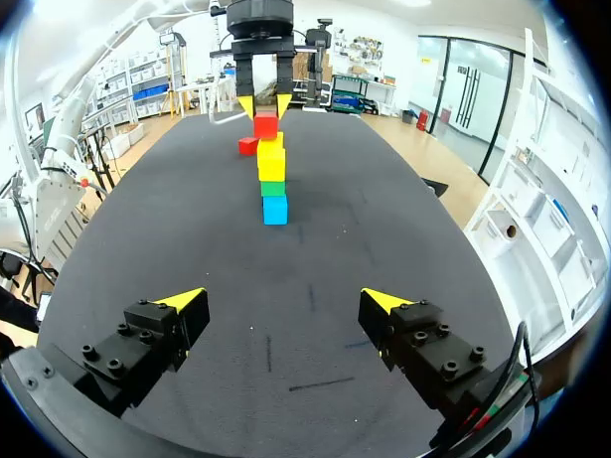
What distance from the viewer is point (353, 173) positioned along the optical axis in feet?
1.278

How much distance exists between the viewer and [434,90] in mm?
3083

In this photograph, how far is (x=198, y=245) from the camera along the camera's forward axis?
0.234 meters

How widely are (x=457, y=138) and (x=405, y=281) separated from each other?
14.041ft

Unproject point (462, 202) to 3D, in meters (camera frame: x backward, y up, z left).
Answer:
(-1.811, 0.263, -1.723)

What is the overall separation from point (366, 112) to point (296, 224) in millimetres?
4424

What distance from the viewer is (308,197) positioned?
0.322 meters

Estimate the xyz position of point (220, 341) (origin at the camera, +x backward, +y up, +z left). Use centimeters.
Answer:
(-16.1, -10.4, 7.6)

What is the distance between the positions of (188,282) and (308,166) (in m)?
0.296

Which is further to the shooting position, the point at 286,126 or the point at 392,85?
the point at 392,85

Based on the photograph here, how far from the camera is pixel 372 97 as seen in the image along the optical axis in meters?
3.838

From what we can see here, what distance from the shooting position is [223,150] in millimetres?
418

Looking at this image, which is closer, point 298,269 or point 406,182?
point 298,269

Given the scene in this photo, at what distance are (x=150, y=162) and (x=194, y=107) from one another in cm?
405.1

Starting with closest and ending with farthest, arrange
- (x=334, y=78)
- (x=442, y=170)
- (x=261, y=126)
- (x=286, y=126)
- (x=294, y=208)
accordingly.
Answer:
(x=261, y=126) < (x=294, y=208) < (x=286, y=126) < (x=442, y=170) < (x=334, y=78)

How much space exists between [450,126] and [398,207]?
14.489ft

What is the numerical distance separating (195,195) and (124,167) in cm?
260.4

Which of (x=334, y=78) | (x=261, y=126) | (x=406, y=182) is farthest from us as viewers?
(x=334, y=78)

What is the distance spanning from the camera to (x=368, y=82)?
10.998 feet

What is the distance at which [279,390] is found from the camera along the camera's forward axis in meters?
0.137

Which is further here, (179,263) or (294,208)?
(294,208)

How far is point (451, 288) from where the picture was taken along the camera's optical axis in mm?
220

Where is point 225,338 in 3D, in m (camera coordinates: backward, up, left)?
(-0.164, -0.102, 0.072)
